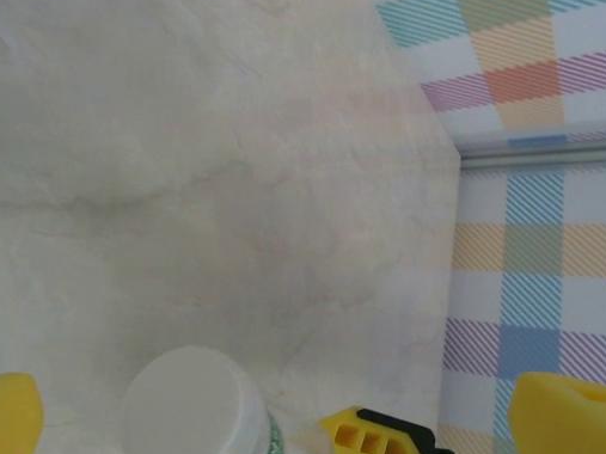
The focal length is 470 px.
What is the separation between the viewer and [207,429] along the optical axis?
12.6 centimetres

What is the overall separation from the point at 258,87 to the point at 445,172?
51.3 cm

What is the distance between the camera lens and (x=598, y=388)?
0.283ft

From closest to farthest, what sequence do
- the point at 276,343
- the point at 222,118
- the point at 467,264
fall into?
the point at 222,118 < the point at 276,343 < the point at 467,264

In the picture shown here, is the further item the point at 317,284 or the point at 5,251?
the point at 317,284

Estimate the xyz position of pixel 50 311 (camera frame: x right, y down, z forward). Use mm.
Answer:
(-118, 39, 211)

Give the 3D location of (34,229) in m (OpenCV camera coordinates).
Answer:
(-0.122, 0.001, 0.204)

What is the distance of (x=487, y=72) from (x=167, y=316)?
565 millimetres

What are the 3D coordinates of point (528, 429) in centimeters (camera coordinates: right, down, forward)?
(4.2, 3.8, 9.1)

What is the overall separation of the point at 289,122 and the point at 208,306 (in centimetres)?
16.7

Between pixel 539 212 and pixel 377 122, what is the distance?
438 mm

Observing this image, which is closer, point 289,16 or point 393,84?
point 289,16

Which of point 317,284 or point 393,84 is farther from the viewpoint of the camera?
point 393,84

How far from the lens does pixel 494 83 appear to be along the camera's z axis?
67.2 centimetres

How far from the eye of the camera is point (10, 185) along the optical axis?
0.194 metres

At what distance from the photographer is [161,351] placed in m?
0.270

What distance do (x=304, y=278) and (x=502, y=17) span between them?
1.292 ft

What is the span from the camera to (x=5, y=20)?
191 millimetres

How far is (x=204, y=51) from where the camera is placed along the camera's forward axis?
0.978ft

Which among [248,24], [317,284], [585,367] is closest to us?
[248,24]

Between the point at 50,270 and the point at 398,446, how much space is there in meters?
0.184

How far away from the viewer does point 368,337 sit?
0.528 meters

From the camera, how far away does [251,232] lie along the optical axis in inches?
13.49
